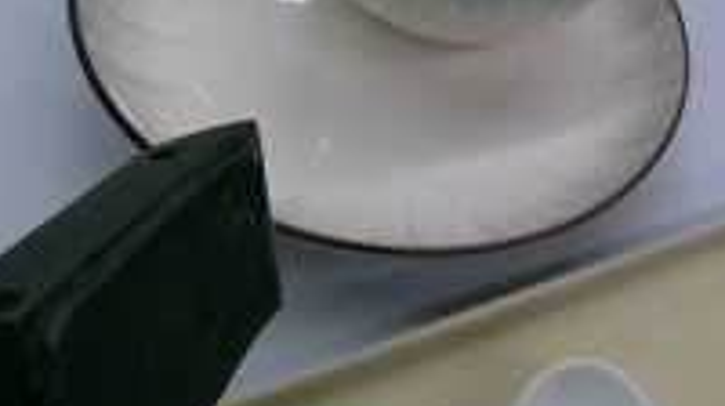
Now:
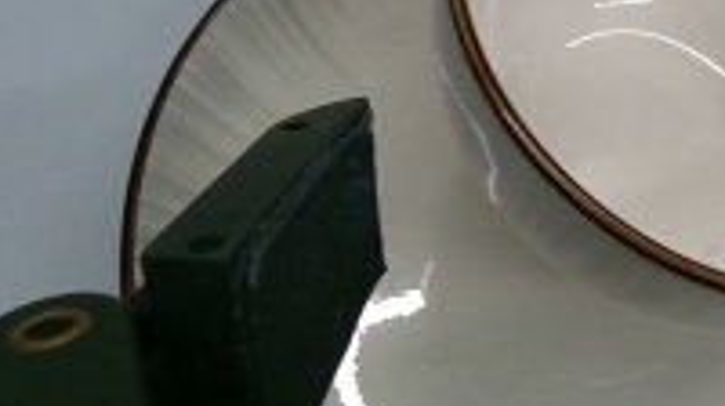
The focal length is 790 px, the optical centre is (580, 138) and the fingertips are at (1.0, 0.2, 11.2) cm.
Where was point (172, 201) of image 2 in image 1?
[100, 16]
